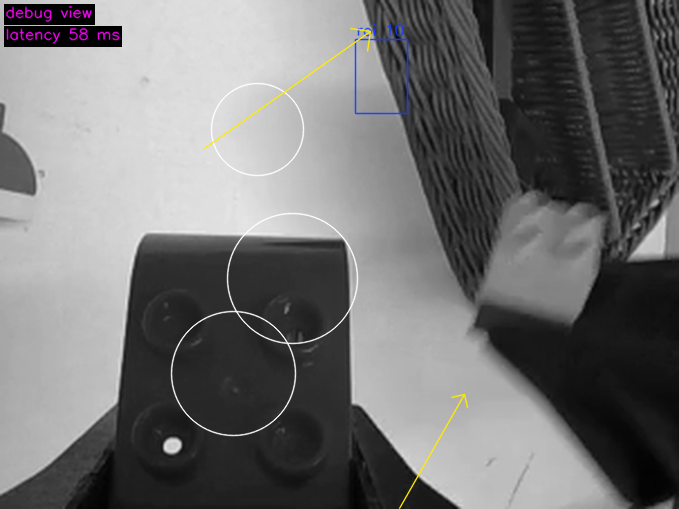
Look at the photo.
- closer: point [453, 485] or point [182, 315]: point [182, 315]
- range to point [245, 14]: 0.41 meters
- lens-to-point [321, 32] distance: 0.45 meters
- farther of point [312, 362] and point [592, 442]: point [592, 442]
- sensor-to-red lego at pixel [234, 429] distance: 0.11 meters
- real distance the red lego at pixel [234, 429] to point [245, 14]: 0.33 meters
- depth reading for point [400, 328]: 0.51 meters
